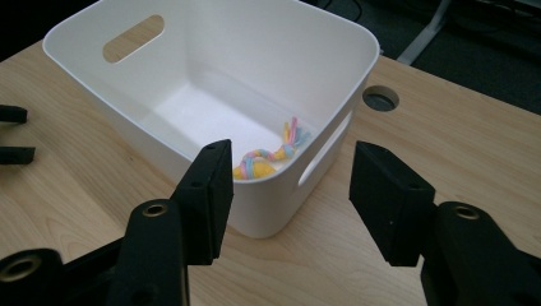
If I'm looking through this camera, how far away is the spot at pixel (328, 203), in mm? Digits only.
302
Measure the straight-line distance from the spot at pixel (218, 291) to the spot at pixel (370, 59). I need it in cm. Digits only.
24.8
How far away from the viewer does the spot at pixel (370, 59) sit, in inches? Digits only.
8.9
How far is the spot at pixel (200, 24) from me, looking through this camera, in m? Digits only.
0.353
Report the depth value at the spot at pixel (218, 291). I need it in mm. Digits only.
261
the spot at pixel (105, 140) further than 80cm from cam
no
